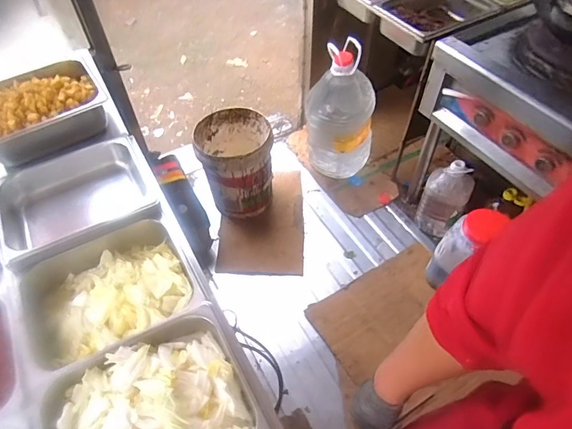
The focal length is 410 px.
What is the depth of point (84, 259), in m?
0.76
